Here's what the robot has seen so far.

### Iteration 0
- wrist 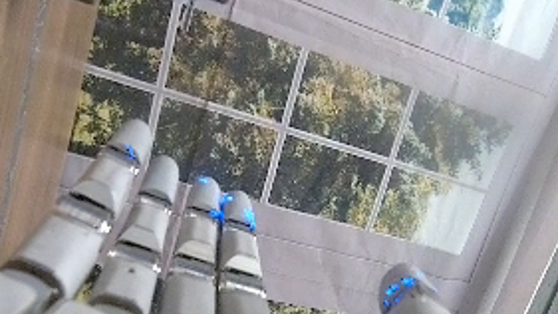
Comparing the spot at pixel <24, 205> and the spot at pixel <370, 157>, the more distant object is the spot at pixel <370, 157>.

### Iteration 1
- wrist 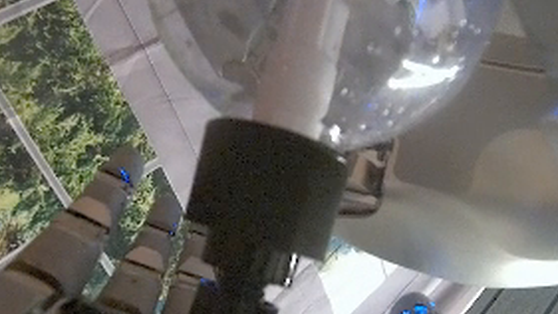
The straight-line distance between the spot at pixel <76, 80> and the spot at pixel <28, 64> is 4.9 centimeters.
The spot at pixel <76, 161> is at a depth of 50.0 centimeters.
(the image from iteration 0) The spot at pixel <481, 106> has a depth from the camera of 79.7 centimeters.
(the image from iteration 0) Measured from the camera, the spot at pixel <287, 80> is 71.2 centimeters away.
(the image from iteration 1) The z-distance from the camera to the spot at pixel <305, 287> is 70.3 centimeters.
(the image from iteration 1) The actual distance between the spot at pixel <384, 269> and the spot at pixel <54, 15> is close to 63.8 centimeters.
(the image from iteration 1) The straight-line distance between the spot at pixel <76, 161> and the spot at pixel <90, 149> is 2.0 centimeters.
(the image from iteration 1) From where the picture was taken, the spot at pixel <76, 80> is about 50.2 centimeters away.
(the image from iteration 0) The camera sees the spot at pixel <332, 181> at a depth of 75.5 centimeters.
